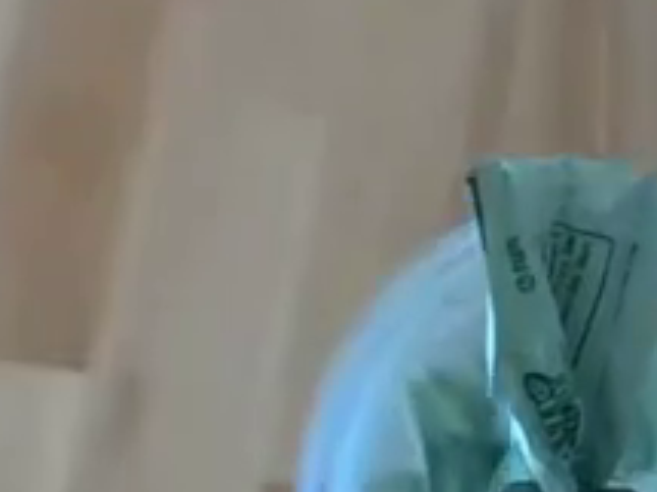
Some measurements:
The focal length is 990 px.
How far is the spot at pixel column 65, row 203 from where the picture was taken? 252 millimetres.
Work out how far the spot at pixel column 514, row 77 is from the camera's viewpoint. 258 millimetres.
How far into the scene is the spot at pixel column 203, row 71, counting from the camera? 261 millimetres.
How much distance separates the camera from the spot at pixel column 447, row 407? 153 millimetres.
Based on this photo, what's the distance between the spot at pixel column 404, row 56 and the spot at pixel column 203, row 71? 50 millimetres.
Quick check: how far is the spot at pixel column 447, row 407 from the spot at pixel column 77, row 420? 112 millimetres.
